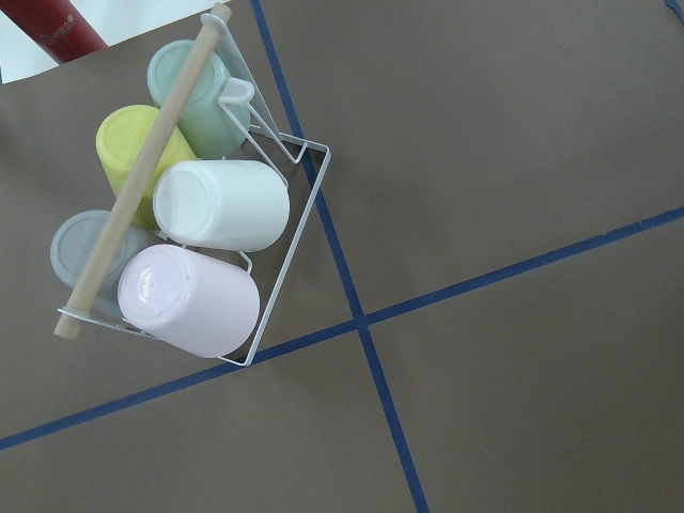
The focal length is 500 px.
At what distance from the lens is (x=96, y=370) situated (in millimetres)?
475

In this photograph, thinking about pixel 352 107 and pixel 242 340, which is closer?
pixel 242 340

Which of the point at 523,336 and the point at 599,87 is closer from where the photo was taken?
the point at 523,336

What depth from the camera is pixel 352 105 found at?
1.684 feet

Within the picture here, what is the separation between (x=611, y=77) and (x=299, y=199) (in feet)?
1.078

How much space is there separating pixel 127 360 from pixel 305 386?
17.4 centimetres

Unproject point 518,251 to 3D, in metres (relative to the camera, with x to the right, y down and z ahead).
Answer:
(0.161, -0.007, 0.455)

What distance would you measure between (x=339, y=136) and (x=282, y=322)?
7.72 inches

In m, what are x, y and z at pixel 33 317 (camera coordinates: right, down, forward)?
(-0.310, 0.059, 0.497)

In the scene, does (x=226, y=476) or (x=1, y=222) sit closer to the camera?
(x=226, y=476)

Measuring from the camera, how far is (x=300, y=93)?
52.4 cm

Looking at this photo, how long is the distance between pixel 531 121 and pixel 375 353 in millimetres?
271

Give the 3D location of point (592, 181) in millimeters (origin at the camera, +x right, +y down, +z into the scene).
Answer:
(233, -73, 462)

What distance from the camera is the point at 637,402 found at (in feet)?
1.349

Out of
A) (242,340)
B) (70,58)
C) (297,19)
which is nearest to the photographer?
(242,340)

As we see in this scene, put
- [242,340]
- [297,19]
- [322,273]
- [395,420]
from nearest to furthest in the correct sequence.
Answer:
[242,340] < [395,420] < [322,273] < [297,19]

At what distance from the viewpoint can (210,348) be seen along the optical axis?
1.175 ft

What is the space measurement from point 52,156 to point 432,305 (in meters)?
0.437

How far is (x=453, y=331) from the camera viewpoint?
0.444 m

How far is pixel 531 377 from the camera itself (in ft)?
1.398

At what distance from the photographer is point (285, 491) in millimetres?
427

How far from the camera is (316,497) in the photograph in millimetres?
423

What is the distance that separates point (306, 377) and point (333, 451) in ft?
0.221
